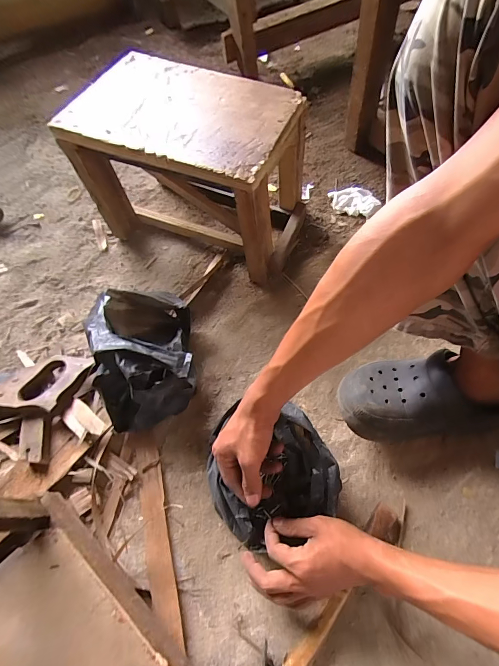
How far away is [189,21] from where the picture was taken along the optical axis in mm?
1104

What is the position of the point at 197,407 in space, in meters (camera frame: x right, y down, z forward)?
(-0.074, 0.122, 0.547)

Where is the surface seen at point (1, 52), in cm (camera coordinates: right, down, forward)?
(-58.5, -67.7, 101.6)

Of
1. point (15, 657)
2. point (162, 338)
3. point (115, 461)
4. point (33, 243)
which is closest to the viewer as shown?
point (15, 657)

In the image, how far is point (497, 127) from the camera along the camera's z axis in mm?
196

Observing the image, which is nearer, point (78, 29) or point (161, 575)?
point (161, 575)

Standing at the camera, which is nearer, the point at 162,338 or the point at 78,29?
the point at 162,338

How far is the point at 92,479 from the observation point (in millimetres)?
506

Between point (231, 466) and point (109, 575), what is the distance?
0.593 ft

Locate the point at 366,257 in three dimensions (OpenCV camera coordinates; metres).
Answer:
(0.094, -0.057, 0.260)

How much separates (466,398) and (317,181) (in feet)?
1.863

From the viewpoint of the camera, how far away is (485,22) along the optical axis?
0.191m

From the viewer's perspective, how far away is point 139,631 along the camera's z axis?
0.361 m

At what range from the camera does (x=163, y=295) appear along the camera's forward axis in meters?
0.574

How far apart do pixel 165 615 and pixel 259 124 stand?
0.668 metres

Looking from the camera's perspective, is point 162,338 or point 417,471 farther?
point 162,338

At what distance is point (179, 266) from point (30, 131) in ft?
1.768

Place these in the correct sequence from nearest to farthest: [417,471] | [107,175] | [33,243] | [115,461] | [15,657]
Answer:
[15,657] → [417,471] → [115,461] → [107,175] → [33,243]

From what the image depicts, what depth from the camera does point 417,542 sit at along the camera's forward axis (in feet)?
1.349

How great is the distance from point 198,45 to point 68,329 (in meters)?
0.883

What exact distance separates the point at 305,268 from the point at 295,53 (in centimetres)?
71.9

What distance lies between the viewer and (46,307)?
27.44 inches

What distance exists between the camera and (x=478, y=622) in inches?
9.13
